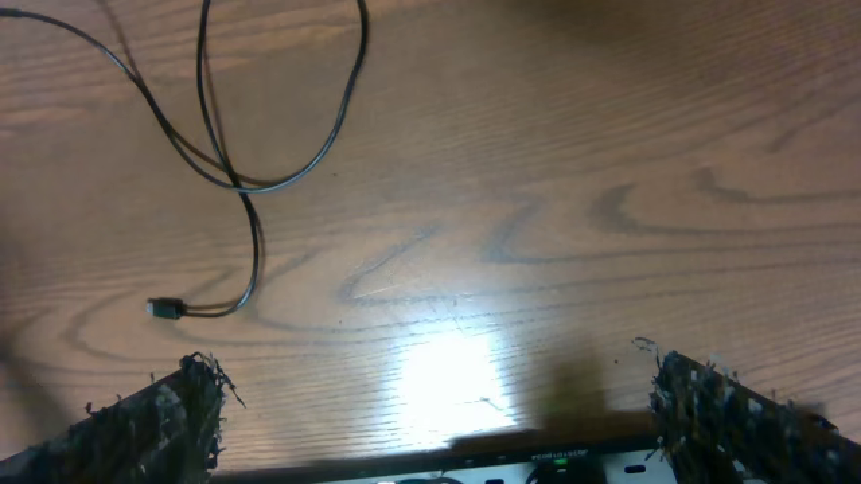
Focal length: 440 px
Q1. Is the small plug @ (166,308) leftwards compared to the claw?
A1. yes

Q2. How far from the camera would you say the small plug @ (166,308) is? Give it in cm.
A2. 42.0

